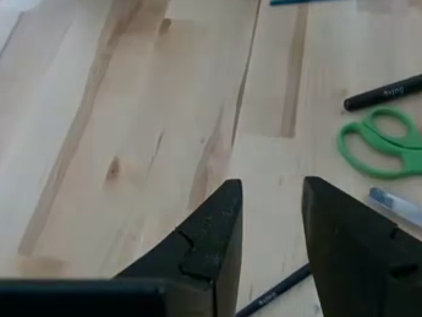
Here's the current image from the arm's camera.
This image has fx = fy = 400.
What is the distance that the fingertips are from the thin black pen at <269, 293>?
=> 15.3 cm
